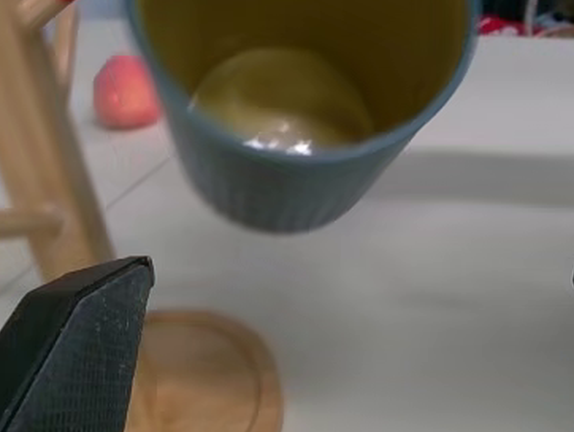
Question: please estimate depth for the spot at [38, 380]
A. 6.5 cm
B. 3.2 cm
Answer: A

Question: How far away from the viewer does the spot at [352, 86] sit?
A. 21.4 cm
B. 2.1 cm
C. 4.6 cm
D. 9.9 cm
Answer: A

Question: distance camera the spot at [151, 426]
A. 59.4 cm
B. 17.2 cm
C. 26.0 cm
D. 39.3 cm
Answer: C

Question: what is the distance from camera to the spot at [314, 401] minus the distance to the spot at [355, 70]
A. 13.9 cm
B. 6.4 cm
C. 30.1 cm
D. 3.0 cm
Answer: B

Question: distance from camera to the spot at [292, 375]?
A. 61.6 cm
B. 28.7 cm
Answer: B

